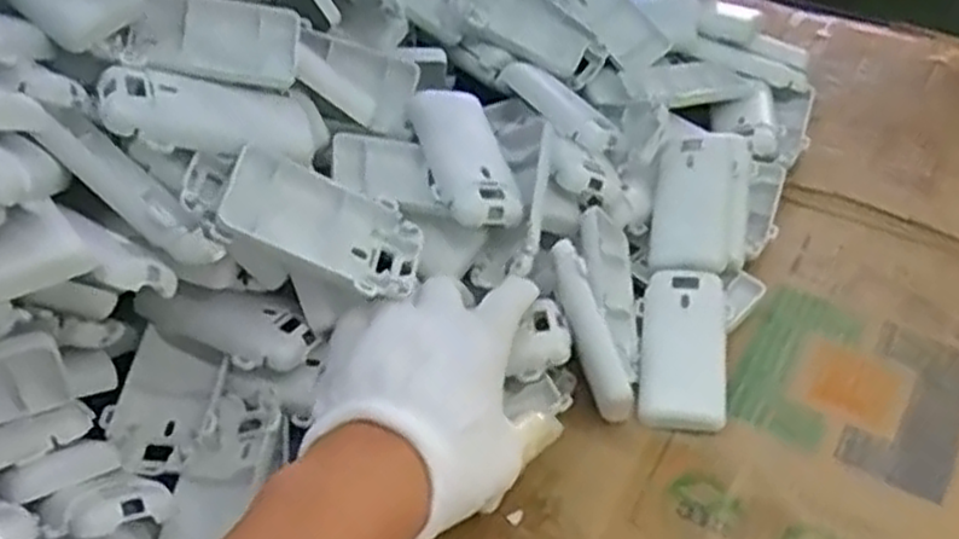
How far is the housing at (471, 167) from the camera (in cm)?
48.9
